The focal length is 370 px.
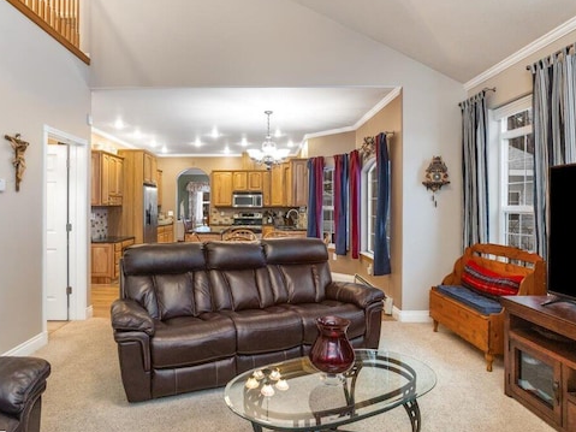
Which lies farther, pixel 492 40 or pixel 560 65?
pixel 492 40

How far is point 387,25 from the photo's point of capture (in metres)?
3.99

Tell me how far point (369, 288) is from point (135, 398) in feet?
6.83

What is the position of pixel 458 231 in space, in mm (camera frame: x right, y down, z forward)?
(1979, 176, 4553)

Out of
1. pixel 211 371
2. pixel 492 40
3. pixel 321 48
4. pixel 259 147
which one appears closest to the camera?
pixel 211 371

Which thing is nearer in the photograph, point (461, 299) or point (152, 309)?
point (152, 309)

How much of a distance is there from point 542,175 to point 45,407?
13.5 feet

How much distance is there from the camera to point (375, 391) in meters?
2.03

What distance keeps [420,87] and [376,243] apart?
1.97 metres

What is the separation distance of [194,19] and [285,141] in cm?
416

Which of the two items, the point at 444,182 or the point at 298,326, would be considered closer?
the point at 298,326

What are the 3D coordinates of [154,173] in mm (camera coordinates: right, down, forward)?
(-3092, -974, 8347)

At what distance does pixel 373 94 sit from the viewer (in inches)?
193

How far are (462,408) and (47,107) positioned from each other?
14.3 ft

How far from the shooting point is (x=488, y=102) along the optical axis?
4094mm

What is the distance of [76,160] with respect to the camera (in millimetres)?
4236

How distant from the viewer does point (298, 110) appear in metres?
5.58

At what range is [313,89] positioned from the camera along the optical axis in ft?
14.9

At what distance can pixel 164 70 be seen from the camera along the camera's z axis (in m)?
4.26

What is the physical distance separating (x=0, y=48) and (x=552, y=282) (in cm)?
458

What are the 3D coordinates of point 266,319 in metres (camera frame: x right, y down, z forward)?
(-0.18, 0.80, 2.94)

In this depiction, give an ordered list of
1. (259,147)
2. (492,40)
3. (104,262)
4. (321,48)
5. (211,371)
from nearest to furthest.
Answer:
(211,371) → (492,40) → (321,48) → (104,262) → (259,147)

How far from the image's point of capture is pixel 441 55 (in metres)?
4.13
